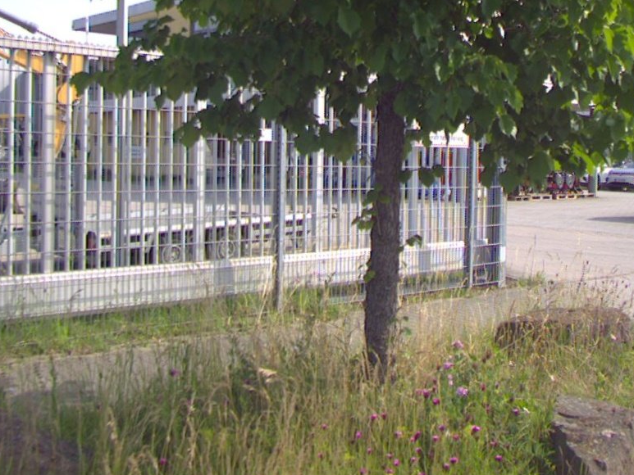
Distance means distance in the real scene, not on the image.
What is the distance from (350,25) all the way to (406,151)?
1421 mm

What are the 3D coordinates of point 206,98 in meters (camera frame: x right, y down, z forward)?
(-0.47, -0.57, 3.42)

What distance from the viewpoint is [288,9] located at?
2853mm

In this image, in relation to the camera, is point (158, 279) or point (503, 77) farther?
point (158, 279)

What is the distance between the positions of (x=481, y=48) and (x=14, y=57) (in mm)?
3971

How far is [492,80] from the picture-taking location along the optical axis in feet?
8.97

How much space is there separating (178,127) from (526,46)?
4.49 feet

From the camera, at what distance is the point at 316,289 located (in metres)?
7.87

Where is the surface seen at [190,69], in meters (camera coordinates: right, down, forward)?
(-0.50, -0.64, 3.17)

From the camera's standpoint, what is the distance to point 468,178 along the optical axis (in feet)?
85.6

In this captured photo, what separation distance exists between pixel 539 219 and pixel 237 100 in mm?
15817

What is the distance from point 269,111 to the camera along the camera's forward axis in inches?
121

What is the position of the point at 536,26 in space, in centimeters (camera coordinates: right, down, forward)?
(80, -73, 290)

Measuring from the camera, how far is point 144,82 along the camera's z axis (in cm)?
295

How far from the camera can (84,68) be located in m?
3.28

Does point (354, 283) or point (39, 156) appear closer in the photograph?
point (39, 156)

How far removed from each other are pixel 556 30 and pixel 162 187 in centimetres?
394

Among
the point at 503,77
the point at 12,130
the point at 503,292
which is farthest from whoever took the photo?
the point at 503,292

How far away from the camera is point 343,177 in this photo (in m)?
7.59

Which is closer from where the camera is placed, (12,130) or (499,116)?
(499,116)

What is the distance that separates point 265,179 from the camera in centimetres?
711

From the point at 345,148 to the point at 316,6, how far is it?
3.13 ft

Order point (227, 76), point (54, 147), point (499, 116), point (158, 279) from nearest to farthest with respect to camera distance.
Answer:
point (227, 76), point (499, 116), point (54, 147), point (158, 279)
